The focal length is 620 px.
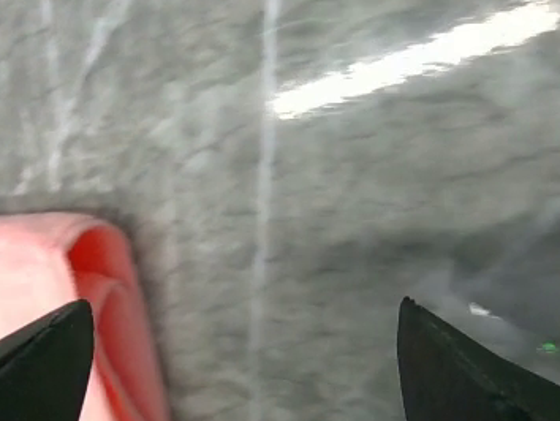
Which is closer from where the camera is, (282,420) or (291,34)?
(291,34)

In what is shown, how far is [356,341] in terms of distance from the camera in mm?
182

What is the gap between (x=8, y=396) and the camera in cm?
9.9

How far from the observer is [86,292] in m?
0.223

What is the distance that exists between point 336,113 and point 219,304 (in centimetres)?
8.3

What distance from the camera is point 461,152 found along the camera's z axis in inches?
5.93

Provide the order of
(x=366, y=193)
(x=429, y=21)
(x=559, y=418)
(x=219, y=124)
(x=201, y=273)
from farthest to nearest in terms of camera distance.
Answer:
(x=201, y=273)
(x=219, y=124)
(x=366, y=193)
(x=429, y=21)
(x=559, y=418)

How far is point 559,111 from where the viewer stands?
135mm

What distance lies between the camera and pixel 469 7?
14.2cm

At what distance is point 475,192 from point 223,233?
8.6 centimetres

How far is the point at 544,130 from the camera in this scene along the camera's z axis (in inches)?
5.43

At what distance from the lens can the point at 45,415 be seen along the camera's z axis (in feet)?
0.375

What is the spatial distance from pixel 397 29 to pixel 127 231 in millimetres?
131

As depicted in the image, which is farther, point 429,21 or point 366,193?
point 366,193

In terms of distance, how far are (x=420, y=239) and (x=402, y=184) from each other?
0.015m

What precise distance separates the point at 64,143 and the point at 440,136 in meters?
0.158

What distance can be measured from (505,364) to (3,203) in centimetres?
25.3

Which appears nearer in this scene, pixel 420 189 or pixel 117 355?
pixel 420 189

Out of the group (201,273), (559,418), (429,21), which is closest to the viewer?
(559,418)

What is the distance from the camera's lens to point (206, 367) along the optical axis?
22.8 centimetres

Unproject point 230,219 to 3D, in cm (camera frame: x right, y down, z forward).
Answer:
(-1.6, 0.3, 20.2)

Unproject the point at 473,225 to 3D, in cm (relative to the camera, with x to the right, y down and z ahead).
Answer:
(4.7, 0.4, 15.3)

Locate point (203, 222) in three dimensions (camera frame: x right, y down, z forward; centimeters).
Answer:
(-2.6, 0.4, 21.0)
